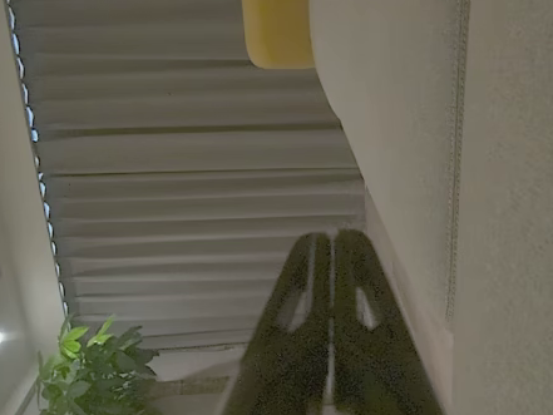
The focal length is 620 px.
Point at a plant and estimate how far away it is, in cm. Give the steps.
Position in the image: (99, 375)
Endpoints: (41, 403), (147, 392)
Apparent size = √((147 − 41)² + (403 − 392)²) = 107 px
True size ≈ 60.3 cm
Depth = focal length × true size / apparent size = 620 × 60.3 / 107 = 349.4 cm
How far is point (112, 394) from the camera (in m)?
3.522
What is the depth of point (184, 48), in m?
3.734
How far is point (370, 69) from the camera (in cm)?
85.4
